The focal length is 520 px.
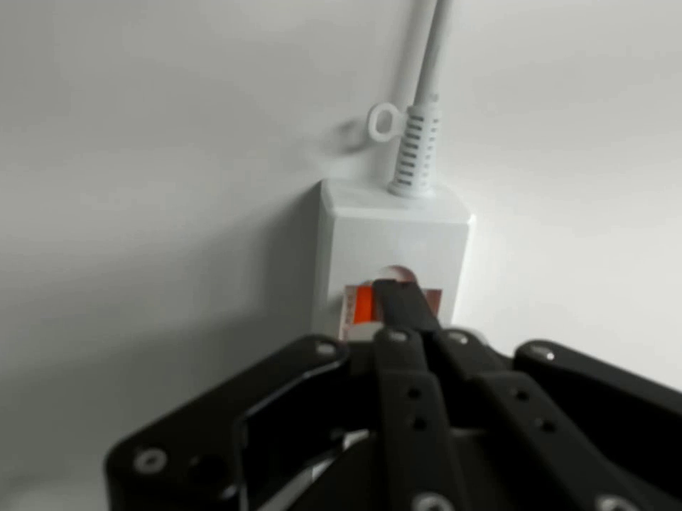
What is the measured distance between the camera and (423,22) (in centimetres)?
17.9

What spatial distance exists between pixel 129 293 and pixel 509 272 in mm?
157

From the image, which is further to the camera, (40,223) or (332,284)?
(40,223)

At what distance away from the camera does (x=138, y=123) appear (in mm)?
183

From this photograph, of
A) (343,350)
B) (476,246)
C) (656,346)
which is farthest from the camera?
(656,346)

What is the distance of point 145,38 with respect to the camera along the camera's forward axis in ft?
0.567

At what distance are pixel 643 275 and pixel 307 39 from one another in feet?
0.550

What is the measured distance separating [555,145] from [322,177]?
0.087 metres

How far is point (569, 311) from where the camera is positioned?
231 millimetres

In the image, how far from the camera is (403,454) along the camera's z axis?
8.0cm

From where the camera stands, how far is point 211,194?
0.196 metres

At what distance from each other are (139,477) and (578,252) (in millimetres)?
194

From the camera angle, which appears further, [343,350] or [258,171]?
[258,171]

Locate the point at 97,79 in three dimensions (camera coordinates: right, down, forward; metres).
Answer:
(-0.085, -0.061, 0.176)

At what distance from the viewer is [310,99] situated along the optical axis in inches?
7.30

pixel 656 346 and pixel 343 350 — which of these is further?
pixel 656 346

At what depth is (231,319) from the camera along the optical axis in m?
0.219

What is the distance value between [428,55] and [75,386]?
0.200 meters

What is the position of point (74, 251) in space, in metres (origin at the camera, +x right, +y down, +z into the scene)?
(-0.106, -0.002, 0.201)

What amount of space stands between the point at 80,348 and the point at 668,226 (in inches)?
9.80

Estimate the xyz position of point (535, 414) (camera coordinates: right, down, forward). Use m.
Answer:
(0.034, 0.028, 0.095)

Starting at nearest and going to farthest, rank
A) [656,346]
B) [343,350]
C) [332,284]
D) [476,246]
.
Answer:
[343,350]
[332,284]
[476,246]
[656,346]

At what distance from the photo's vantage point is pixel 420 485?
0.073m
